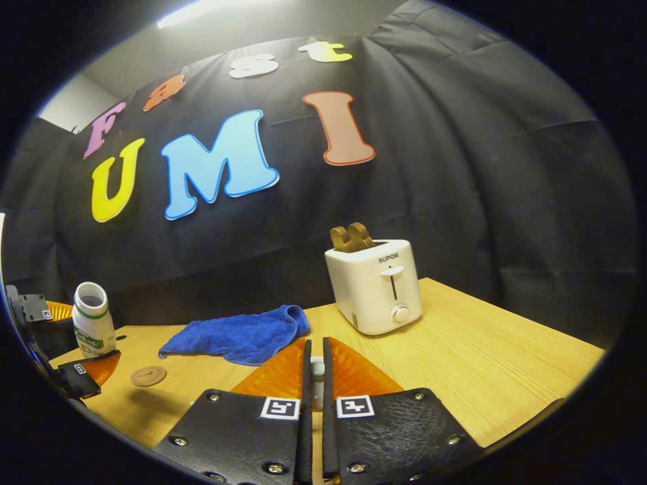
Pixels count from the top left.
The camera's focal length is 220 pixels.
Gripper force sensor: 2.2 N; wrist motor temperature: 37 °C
Looking at this photo, is the crumpled blue cloth @ (238, 333) farther from the camera than the white toaster @ (377, 286)? Yes or no? Yes
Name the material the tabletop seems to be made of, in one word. Wood
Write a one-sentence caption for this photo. A robot gripper faces a table with a toaster, a blue cloth and a white bottle, in front of a black backdrop with colourful letters.
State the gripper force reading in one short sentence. The gripper force reading is 2.2 N.
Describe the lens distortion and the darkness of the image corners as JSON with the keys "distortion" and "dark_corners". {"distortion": "fisheye", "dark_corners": true}
